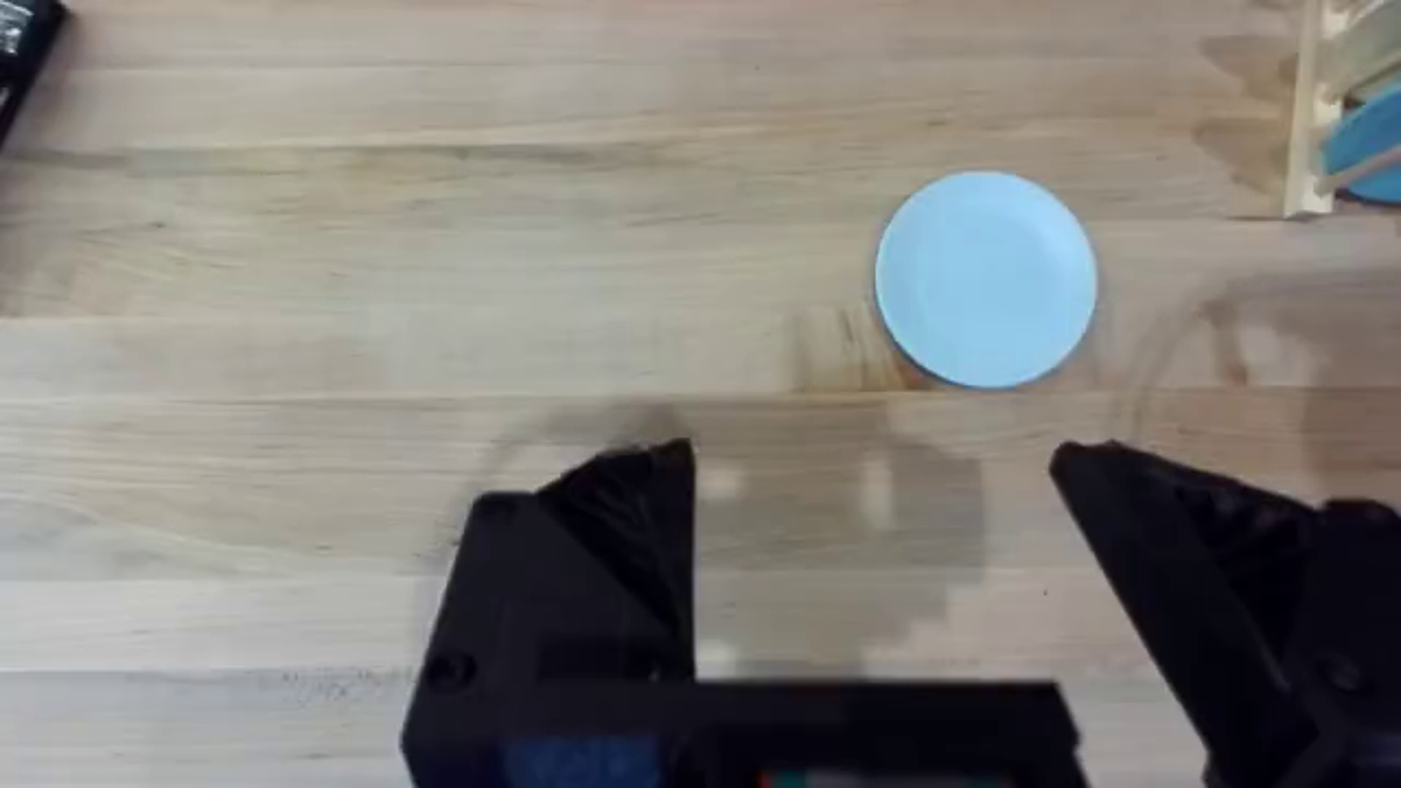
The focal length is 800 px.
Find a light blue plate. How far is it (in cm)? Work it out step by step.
Location: (986, 261)
Edge pixels: (876, 280), (1095, 280)
Size in pixels = 1095 - 876 = 219 px
Physical size ~ 11.4 cm
Depth = focal length * physical size / size in pixels = 800 * 11.4 / 219 = 41.6 cm
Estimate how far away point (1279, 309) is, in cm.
42.2
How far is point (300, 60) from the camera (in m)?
0.438
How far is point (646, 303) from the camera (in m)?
0.424
